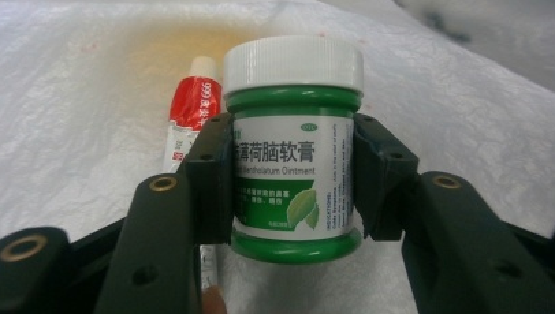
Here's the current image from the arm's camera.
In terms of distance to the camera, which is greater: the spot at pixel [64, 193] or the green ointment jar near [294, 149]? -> spot at pixel [64, 193]
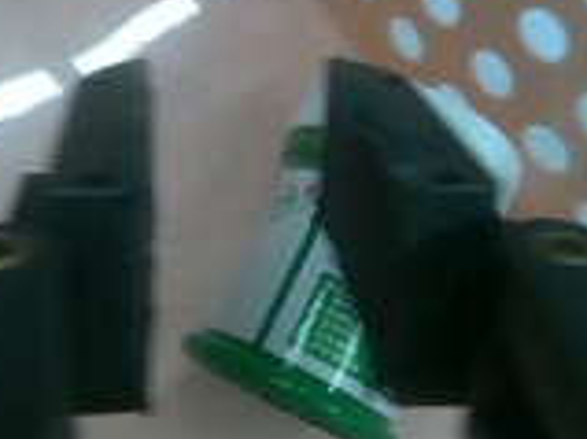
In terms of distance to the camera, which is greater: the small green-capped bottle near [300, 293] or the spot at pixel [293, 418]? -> spot at pixel [293, 418]
